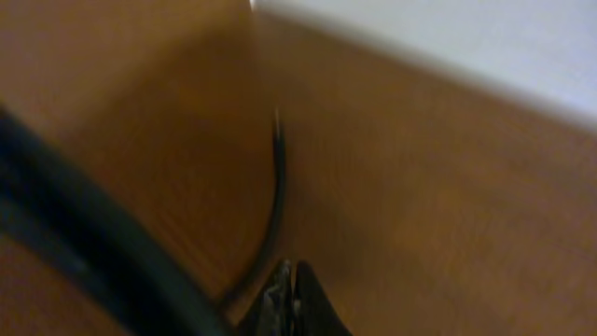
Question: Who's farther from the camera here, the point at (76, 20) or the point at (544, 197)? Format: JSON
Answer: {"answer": "point at (76, 20)"}

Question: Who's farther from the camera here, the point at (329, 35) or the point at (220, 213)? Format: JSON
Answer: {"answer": "point at (329, 35)"}

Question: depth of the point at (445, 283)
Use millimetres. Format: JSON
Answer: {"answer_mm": 159}

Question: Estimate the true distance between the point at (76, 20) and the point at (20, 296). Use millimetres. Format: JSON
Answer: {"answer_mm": 192}

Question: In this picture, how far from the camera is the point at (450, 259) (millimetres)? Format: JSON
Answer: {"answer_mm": 165}

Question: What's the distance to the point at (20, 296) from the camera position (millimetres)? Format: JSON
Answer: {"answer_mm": 176}

